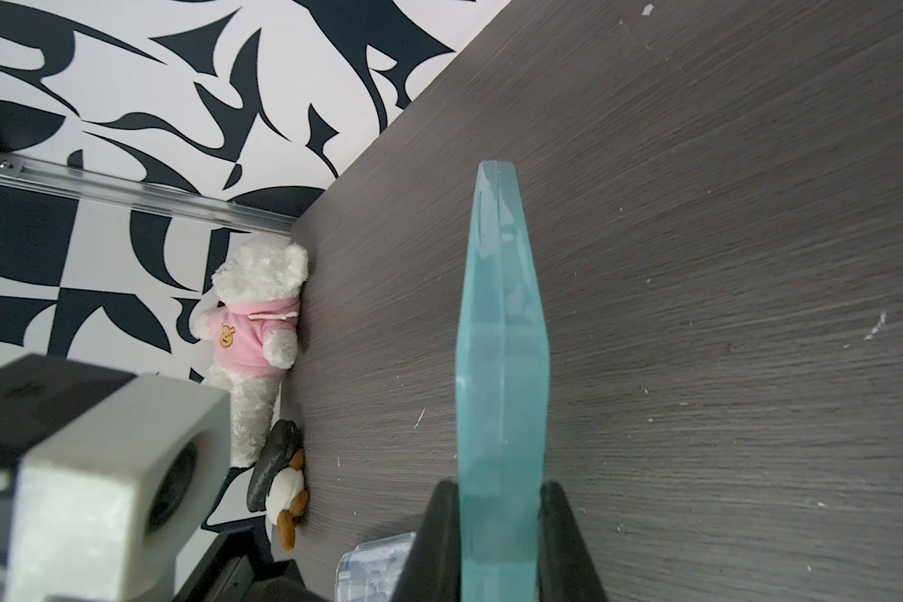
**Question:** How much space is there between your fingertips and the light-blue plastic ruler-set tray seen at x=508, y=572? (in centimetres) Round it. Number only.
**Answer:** 2

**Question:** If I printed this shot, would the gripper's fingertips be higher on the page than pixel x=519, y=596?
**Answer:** yes

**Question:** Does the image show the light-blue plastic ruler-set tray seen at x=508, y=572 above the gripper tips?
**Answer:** no

